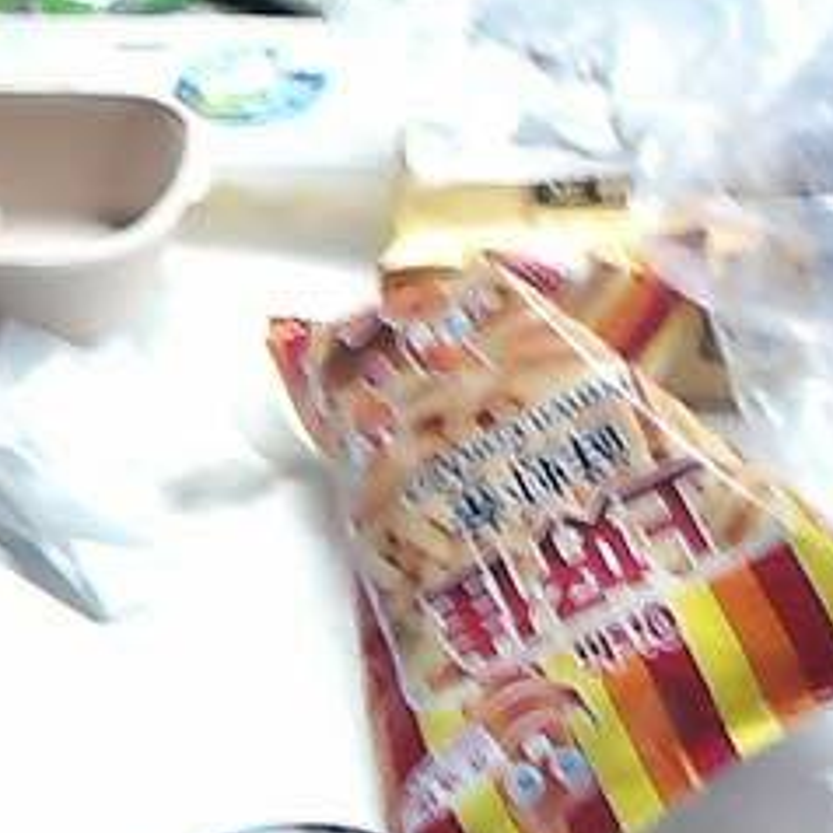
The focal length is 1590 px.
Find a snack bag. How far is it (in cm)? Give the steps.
Position in the image: (603, 607)
Endpoints: (412, 280), (710, 779)
Span in the image = √((710 − 412)² + (779 − 280)²) = 581 px
True span ≈ 15.3 cm
Distance = focal length × true span ÷ span in the image = 1590 × 15.3 ÷ 581 = 41.9 cm
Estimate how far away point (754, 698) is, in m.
0.38
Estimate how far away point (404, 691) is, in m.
0.39
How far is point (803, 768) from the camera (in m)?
0.41
